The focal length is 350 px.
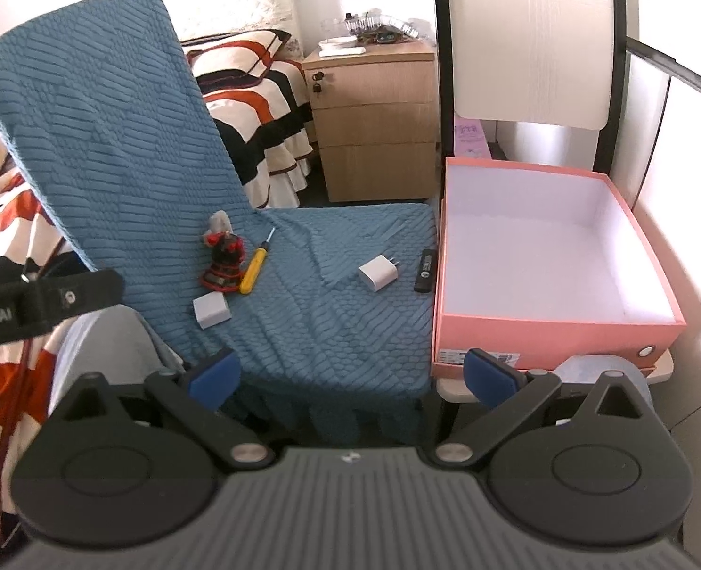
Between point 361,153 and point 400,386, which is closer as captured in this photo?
point 400,386

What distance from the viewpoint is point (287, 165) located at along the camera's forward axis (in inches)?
37.01

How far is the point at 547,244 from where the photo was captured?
0.54m

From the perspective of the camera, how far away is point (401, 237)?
58.9 cm

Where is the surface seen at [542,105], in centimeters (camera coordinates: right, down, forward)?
(32.3, -29.8, 46.8)

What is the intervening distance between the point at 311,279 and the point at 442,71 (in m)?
0.40

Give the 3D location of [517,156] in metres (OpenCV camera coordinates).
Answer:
(0.660, -0.502, 1.201)

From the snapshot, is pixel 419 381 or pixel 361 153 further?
pixel 361 153

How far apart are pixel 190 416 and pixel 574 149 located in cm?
95.6

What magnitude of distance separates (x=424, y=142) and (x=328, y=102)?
350 mm

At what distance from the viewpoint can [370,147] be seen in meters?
1.14

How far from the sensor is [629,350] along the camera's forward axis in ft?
0.99

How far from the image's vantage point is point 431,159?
3.779ft

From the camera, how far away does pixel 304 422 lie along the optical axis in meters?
0.55

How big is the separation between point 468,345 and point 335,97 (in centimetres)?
94.4

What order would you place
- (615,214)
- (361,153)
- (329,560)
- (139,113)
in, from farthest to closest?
(361,153) → (615,214) → (139,113) → (329,560)

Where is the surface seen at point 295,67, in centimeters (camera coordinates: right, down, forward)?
(-20.0, -77.1, 106.5)

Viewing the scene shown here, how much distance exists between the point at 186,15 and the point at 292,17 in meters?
0.47

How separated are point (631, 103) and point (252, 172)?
79.5 cm

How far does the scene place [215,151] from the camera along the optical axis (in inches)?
22.74

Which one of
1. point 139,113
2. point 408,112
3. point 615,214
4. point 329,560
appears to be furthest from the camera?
point 408,112

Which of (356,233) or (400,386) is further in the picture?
(356,233)

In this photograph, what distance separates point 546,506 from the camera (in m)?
0.04
